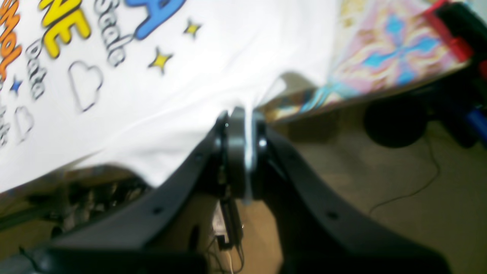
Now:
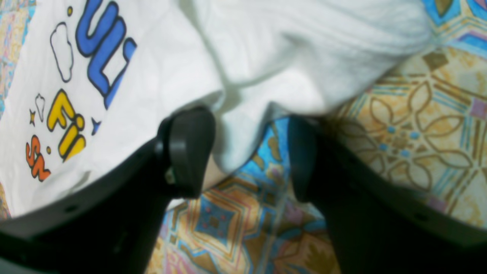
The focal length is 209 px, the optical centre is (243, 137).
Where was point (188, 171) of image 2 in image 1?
on the gripper
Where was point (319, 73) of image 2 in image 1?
out of view
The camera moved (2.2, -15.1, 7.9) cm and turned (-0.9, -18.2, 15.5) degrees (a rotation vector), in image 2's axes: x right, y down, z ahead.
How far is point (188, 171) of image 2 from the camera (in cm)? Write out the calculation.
Same point in image 1: it moves with the camera, so can't triangulate
Depth ≈ 8.2 cm
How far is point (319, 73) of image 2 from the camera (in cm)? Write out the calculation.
Same point in image 1: out of view, so can't triangulate
Depth ≈ 9.1 cm
